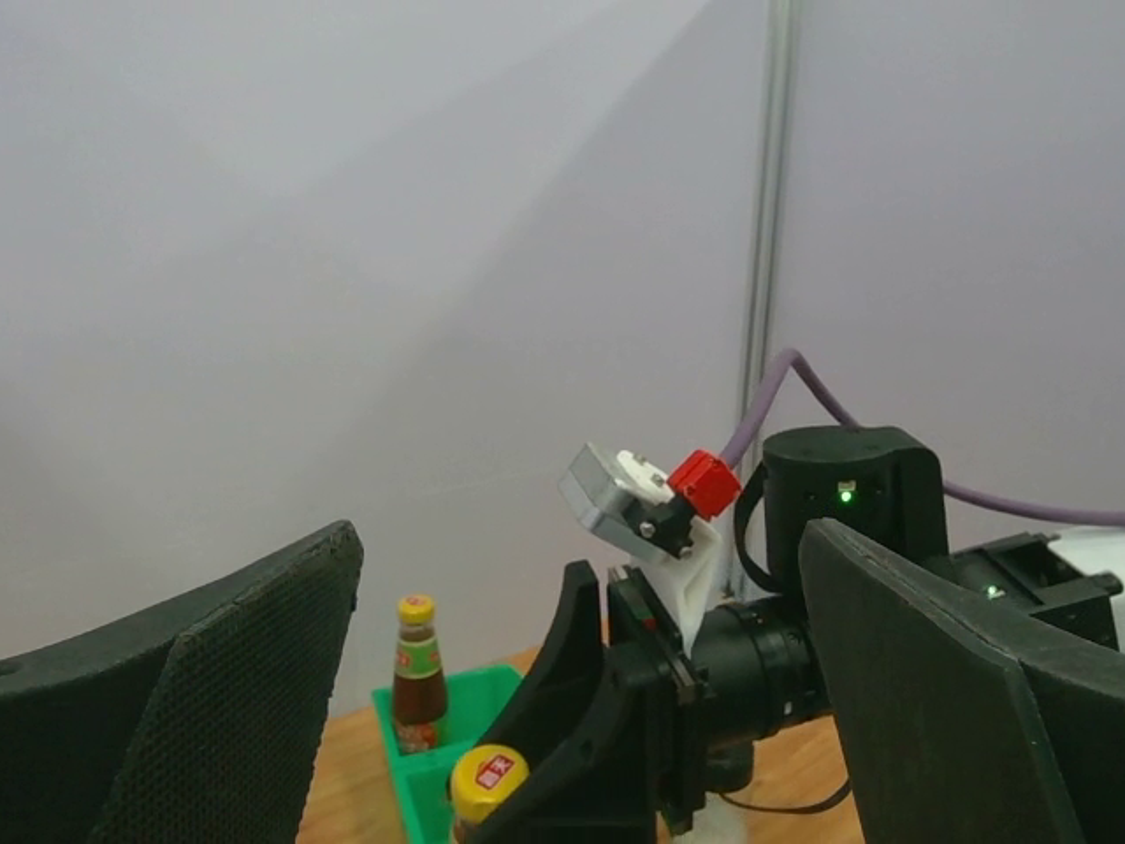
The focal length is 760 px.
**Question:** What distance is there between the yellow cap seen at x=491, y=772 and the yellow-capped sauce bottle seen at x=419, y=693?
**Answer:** Around 38.7 centimeters.

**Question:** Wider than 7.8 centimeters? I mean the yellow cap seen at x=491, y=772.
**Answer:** No.

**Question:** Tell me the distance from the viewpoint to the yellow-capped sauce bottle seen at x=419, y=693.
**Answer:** Approximately 67.5 centimeters.

